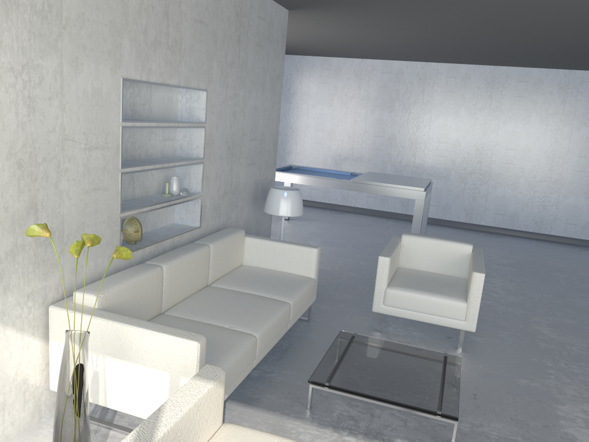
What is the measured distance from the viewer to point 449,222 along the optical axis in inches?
320

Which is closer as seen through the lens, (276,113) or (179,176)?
(179,176)

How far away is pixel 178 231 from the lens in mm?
3573

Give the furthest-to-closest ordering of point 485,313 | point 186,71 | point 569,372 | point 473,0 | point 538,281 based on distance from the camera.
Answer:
1. point 538,281
2. point 485,313
3. point 473,0
4. point 569,372
5. point 186,71

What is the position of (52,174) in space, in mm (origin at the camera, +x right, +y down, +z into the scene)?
(-1109, -214, 2333)

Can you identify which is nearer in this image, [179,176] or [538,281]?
[179,176]

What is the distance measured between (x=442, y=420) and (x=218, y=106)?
2.56 meters

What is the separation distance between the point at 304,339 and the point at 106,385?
1590 millimetres

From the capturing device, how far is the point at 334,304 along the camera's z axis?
436 centimetres

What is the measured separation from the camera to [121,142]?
109 inches

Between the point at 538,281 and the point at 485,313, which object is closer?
the point at 485,313

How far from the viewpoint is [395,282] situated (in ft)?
12.7

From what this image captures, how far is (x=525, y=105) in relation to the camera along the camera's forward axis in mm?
7492

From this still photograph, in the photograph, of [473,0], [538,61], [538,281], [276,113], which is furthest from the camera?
[538,61]

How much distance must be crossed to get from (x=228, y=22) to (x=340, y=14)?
146cm

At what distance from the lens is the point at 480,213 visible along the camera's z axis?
7.95 meters

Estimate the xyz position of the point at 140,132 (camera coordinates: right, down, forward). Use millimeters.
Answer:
(-986, -568, 3258)

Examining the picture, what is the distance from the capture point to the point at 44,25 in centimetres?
217

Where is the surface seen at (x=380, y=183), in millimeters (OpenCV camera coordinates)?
(1009, -435, 5986)

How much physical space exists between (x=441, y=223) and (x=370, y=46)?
305 cm

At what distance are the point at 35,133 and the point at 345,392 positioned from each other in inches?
76.0

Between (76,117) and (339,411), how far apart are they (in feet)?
6.66

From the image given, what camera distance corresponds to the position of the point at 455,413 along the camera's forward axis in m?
2.52
